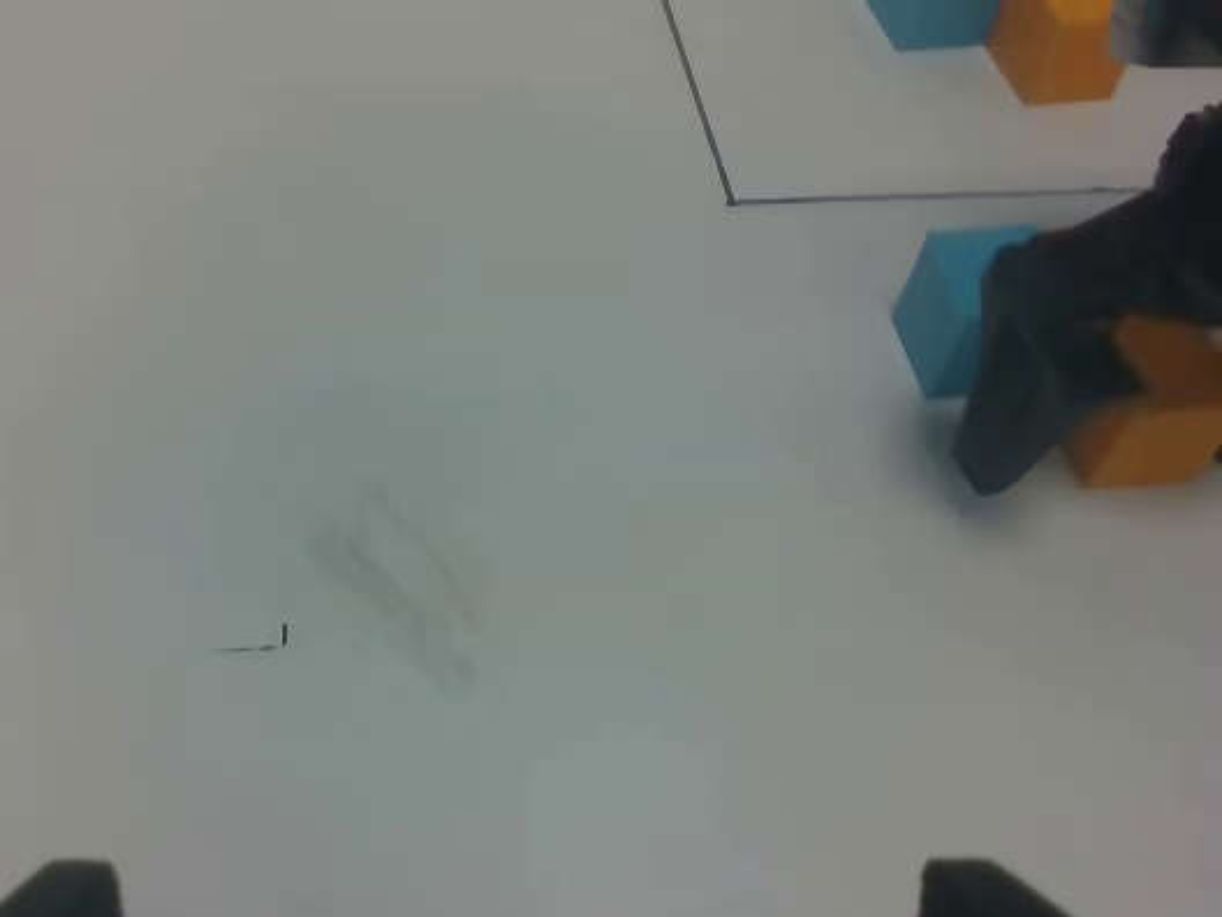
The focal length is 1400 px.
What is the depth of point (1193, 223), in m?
0.348
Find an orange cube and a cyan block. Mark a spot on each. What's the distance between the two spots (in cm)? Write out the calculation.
Orange cube: at (1049, 47), depth ≈ 53.5 cm
Cyan block: at (936, 318), depth ≈ 45.8 cm
Offset across the image ≈ 13.2 cm
Depth offset = 53.5 - 45.8 = 7.7 cm
Straight-line distance = √(offset across the image² + depth offset²) = √(13.2² + 7.7²) = 15.3 cm
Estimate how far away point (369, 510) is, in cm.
41.9
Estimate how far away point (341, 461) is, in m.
0.429
